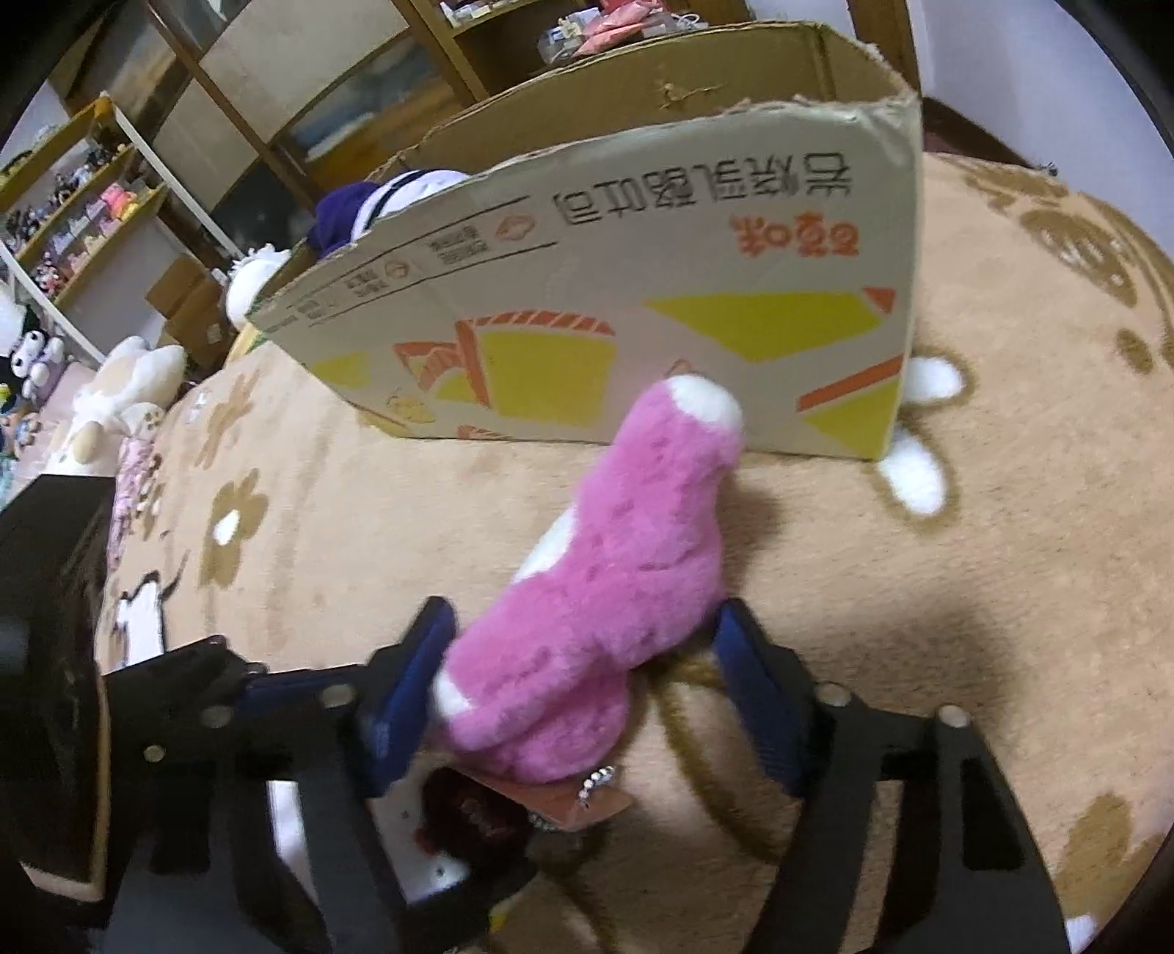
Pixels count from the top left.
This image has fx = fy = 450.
To grasp the pink plush at (625, 574), what opening width is needed?
(A) 1.1 centimeters
(B) 3.9 centimeters
(C) 7.4 centimeters
(D) 2.0 centimeters
B
